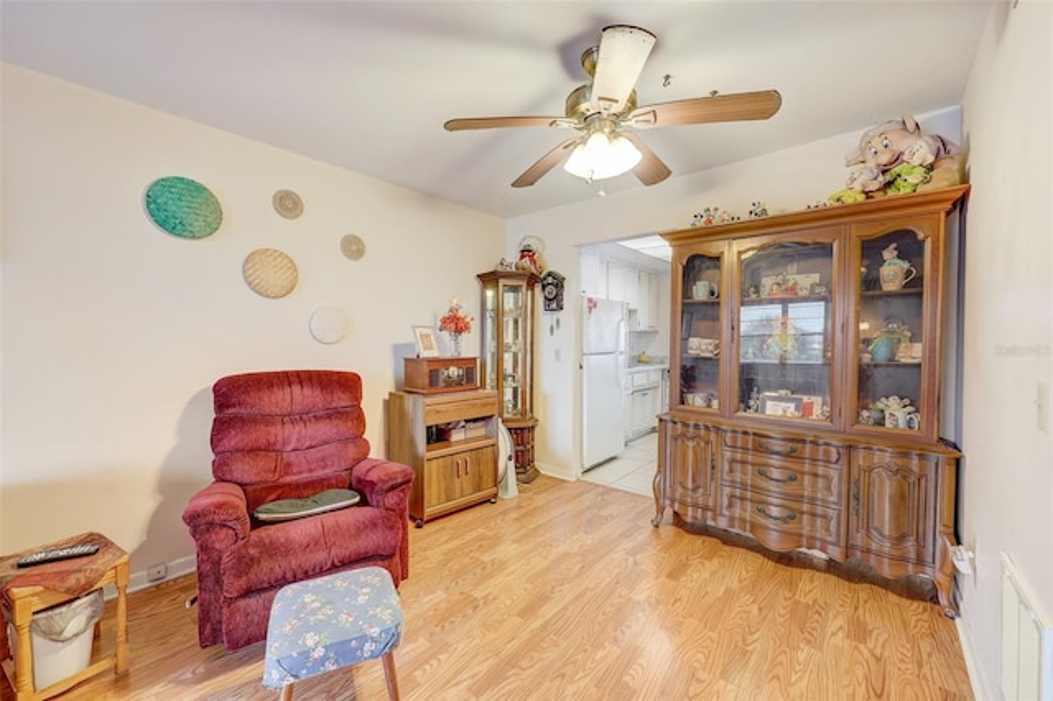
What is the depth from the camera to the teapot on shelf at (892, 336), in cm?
227.1
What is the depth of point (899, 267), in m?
2.24
